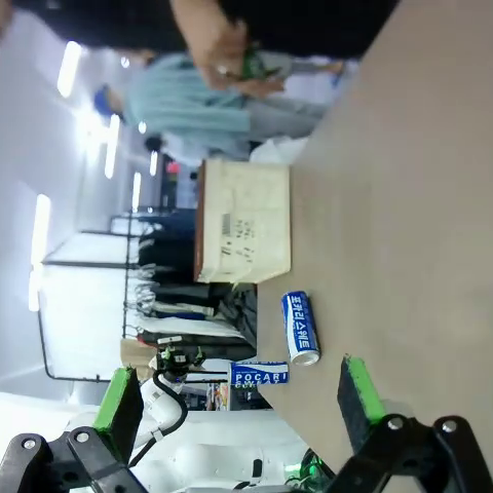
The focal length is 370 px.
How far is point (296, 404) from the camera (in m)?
0.727
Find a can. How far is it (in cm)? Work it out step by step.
Location: (298, 313)
Endpoints: (293, 292), (306, 365)
Apparent span = sqrt((306 - 293)**2 + (365 - 292)**2) = 74 px
Real span ~ 13.5 cm
Depth = focal length * real span / apparent span = 370 * 13.5 / 74 = 67.5 cm
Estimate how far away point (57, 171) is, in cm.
337.9
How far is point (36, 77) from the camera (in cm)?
282.2
